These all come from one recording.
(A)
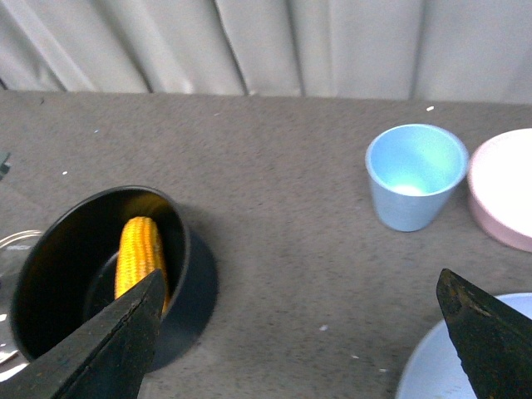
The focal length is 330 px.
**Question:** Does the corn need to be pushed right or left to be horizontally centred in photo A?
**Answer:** right

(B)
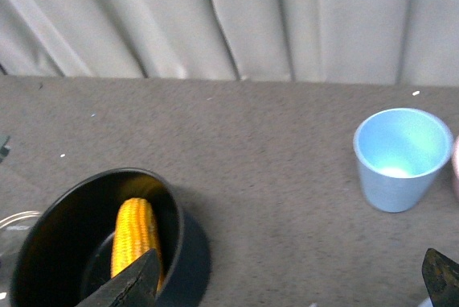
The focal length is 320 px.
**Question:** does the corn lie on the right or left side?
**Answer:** left

